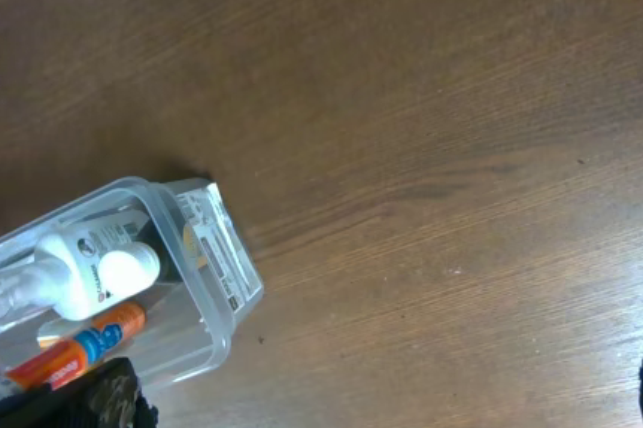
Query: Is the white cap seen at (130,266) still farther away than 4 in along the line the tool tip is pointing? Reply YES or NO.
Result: YES
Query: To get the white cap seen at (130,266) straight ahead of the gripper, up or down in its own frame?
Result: Down
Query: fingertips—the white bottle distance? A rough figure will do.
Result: 11 in
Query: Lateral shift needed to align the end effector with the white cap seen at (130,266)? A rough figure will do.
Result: Left by 6 in
